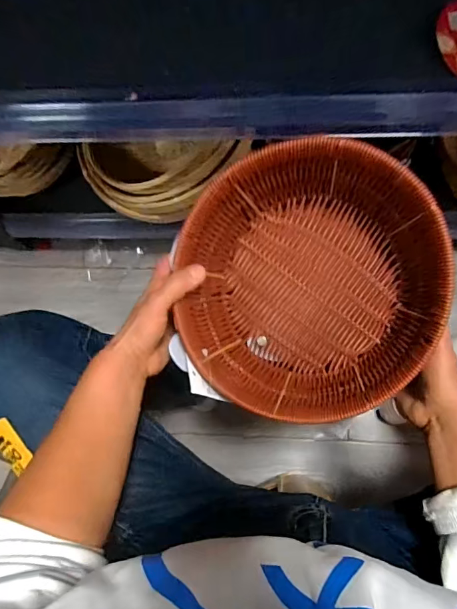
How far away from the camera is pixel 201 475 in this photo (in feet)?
1.44

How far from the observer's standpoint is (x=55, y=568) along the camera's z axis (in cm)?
27.2

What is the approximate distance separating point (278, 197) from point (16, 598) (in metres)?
0.39

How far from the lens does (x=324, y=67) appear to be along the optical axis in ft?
2.47

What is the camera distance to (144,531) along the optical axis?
1.325 feet

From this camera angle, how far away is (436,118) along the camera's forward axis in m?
0.74

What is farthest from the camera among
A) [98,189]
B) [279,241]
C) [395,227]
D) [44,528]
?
[98,189]

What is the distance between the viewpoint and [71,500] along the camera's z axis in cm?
33.1

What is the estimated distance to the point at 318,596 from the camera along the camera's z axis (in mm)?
217

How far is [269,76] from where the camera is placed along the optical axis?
2.534 feet

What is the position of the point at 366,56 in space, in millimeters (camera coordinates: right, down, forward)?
(211, -358, 728)

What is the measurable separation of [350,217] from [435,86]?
1.357ft

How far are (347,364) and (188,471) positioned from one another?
208 mm

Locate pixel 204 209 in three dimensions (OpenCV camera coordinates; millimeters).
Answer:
(-21, -80, 415)

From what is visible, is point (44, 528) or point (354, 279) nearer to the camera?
point (44, 528)

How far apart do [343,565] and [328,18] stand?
745 millimetres

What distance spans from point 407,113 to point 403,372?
54.0cm

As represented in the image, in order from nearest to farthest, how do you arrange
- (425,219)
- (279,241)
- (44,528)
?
(44,528) < (425,219) < (279,241)

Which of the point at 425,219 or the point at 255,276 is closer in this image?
the point at 425,219

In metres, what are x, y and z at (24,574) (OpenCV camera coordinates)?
(-0.137, 0.181, 0.259)

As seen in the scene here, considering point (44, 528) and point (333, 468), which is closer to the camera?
point (44, 528)

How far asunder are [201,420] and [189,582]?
607mm

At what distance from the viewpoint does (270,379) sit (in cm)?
43.7
